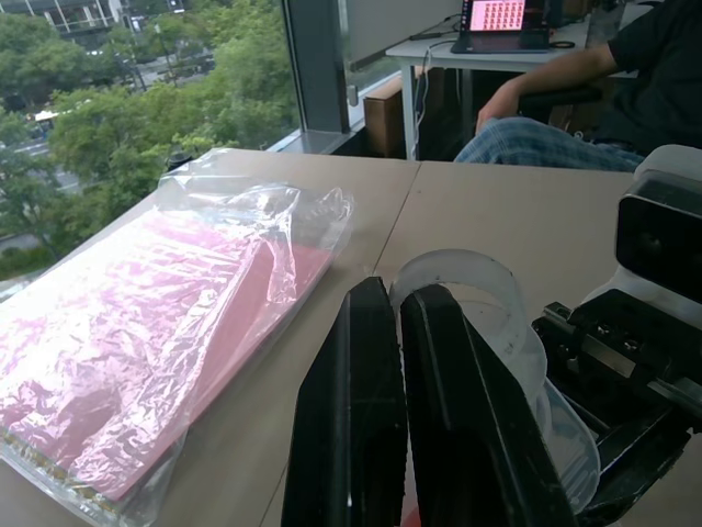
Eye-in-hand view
The surface at column 169, row 370 or the surface at column 588, row 86, which one's closer?
The surface at column 169, row 370.
distance from camera to the surface at column 306, row 80? Answer in cm. Roughly is fine.
108 centimeters.
When you look at this picture and think about how far things are from the camera, which would you say is nearer, the surface at column 245, row 269 or the surface at column 183, row 449?
The surface at column 183, row 449.
Which has the larger distance to the camera, the surface at column 217, row 234 or the surface at column 360, row 118?
The surface at column 360, row 118.
how far away is the surface at column 217, row 234 from the surface at column 588, row 86
Answer in cm. Roughly is fine.
83 centimeters.
How far is the surface at column 245, row 269 to the surface at column 306, row 80? Answer in cm. Roughly is fine.
76 centimeters.
